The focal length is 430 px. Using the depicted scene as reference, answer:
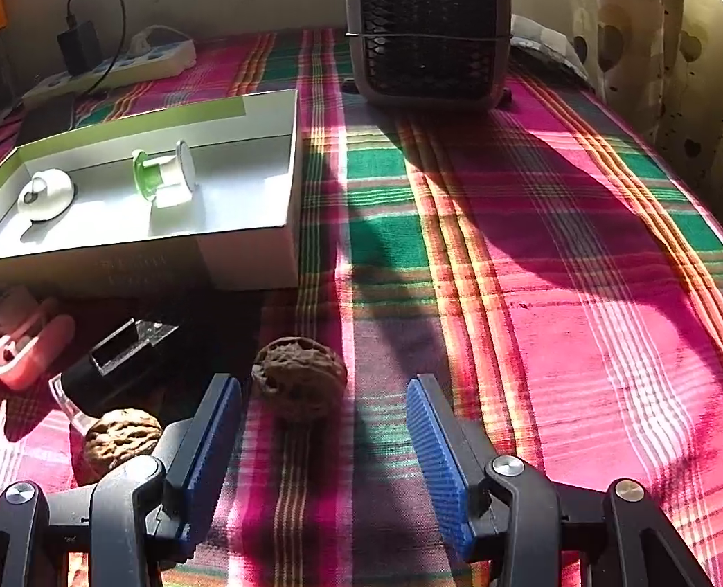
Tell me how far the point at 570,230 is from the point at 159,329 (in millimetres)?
207

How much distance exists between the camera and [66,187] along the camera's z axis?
9.38 inches

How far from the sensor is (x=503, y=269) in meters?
0.194

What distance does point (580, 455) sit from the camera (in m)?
0.132

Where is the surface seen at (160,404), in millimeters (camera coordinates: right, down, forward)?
(-78, 44, 150)

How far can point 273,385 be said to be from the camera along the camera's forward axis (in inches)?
5.28

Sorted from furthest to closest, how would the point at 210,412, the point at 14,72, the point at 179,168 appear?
1. the point at 14,72
2. the point at 179,168
3. the point at 210,412

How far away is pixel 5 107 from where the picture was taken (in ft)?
1.498

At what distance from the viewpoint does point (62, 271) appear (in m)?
0.165

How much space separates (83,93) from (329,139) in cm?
37.4

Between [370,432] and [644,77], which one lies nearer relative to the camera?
[370,432]

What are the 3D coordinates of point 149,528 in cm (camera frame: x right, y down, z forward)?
(-3.6, 4.1, 5.9)

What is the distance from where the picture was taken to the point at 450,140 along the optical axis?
276mm

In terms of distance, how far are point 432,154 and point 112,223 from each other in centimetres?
20.5

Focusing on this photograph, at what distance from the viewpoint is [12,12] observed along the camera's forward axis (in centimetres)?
39.2

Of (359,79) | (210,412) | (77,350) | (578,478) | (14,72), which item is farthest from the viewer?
(14,72)

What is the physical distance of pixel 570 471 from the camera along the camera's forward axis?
129mm

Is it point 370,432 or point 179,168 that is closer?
point 370,432

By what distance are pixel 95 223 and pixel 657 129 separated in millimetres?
567

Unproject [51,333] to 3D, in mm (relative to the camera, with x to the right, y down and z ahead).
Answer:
(-138, 20, 155)

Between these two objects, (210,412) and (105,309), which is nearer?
(210,412)

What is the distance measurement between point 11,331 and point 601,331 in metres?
0.272

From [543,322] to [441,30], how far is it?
8.14 inches
